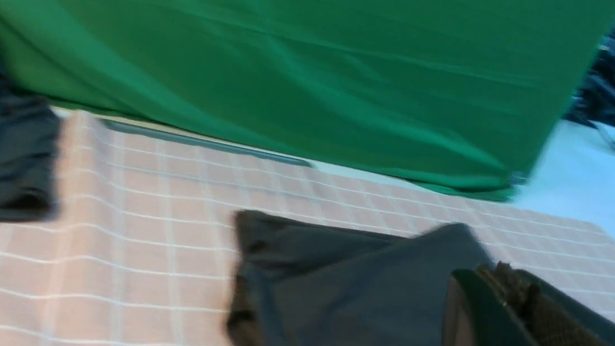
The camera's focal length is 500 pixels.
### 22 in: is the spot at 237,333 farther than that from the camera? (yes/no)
no

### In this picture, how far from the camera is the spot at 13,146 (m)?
0.521 m

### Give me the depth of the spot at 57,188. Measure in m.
0.506 m

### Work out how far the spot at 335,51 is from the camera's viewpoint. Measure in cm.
70.3 cm

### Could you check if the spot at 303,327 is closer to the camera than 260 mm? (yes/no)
no

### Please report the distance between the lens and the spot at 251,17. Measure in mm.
646 mm

